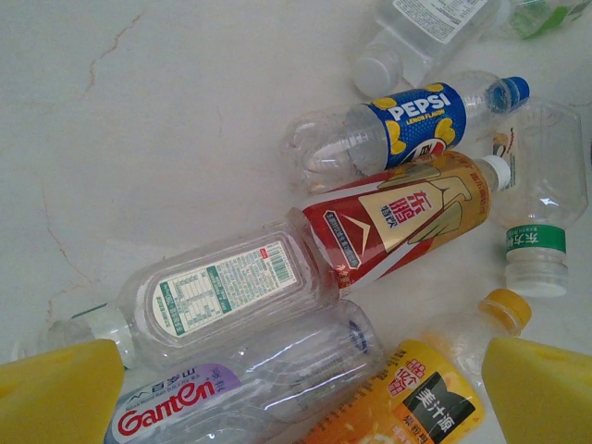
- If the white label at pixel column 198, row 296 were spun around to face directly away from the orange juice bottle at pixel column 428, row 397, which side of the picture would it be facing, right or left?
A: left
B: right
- A
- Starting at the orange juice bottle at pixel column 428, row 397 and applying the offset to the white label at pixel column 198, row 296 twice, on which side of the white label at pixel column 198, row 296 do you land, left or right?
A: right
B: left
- B
